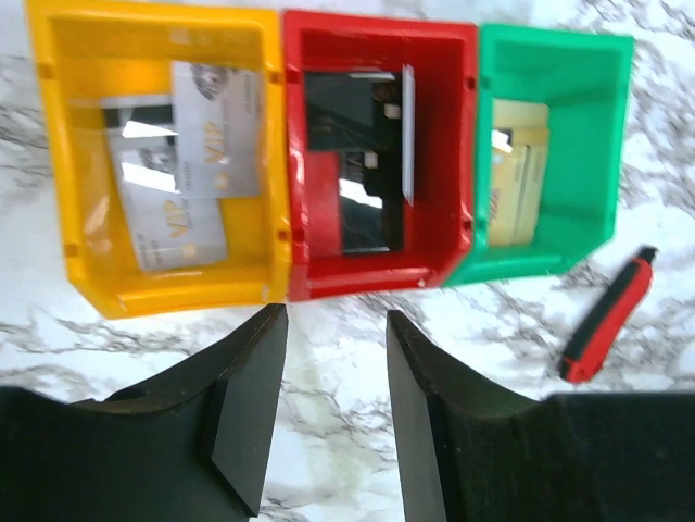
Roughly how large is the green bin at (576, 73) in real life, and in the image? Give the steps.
Real size: about 17.8 cm
Edges: (527, 275), (554, 31)
Size in the image = sqrt((554 - 527)^2 + (275 - 31)^2) = 245 px
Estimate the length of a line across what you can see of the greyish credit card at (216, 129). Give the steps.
Real size: about 8.5 cm
Edges: (216, 66), (216, 197)
Size in the image = 197 - 66 = 131 px
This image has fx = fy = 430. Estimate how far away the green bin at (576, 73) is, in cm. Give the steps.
Depth = focal length * real size / size in the image = 430 * 17.8 / 245 = 31.2 cm
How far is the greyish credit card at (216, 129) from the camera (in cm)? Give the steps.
Depth = focal length * real size / size in the image = 430 * 8.5 / 131 = 27.9 cm
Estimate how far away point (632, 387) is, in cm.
46.8
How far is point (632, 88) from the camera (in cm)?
38.6
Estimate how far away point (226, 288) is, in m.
0.284
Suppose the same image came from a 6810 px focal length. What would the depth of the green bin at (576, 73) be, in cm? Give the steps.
Depth = focal length * real size / size in the image = 6810 * 17.8 / 245 = 494.8 cm
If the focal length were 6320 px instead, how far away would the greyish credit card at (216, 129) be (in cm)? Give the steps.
Depth = focal length * real size / size in the image = 6320 * 8.5 / 131 = 410.1 cm
